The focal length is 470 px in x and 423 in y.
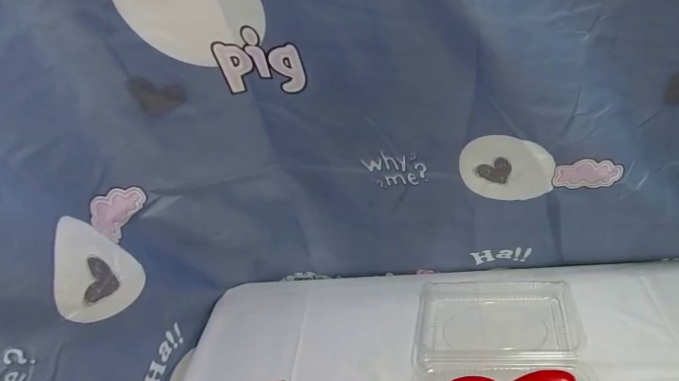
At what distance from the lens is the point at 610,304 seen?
62.9 cm

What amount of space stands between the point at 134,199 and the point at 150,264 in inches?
3.60

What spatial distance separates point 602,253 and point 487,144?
32.9 centimetres

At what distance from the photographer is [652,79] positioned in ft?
1.615

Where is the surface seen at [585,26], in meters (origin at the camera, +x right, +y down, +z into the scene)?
(0.248, -0.188, 0.461)

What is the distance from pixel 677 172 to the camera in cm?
56.5

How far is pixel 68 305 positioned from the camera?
0.485m

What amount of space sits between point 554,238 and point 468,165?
0.217 metres

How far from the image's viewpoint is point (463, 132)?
556mm

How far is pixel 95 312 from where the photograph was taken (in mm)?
516

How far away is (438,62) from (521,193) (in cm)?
22.7

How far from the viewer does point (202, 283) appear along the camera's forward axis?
75.8 centimetres

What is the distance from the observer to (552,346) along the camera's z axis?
593 mm

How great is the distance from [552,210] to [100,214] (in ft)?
1.788

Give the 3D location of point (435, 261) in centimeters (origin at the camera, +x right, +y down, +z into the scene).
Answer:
(15.3, 12.8, 75.1)

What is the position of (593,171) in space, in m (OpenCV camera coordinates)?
(0.313, -0.031, 0.542)

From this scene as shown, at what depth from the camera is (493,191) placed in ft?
2.005
